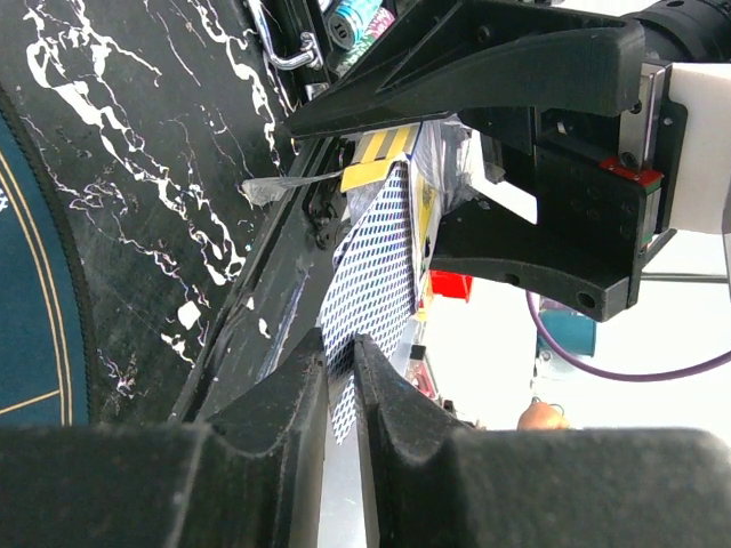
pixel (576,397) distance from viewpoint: 109.1 inches
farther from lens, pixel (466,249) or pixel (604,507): pixel (466,249)
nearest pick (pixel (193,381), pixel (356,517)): pixel (193,381)
